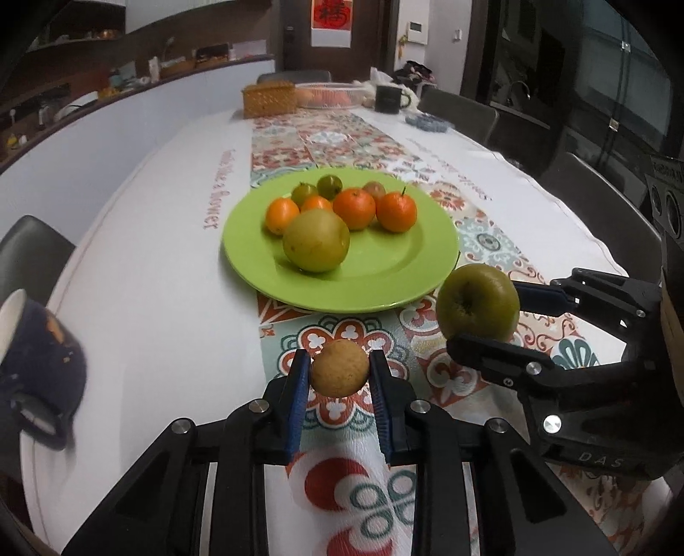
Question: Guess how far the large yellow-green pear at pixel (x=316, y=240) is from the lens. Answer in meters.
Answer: 0.178 m

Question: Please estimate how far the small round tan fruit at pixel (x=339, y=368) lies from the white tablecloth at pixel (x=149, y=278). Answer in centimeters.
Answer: 21.6 cm

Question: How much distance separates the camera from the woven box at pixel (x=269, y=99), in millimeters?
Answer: 593 mm

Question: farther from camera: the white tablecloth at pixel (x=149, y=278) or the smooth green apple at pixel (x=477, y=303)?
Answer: The white tablecloth

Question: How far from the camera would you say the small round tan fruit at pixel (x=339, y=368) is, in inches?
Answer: 4.1 in

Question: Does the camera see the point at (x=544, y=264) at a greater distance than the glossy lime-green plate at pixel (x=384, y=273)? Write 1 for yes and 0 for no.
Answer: 1

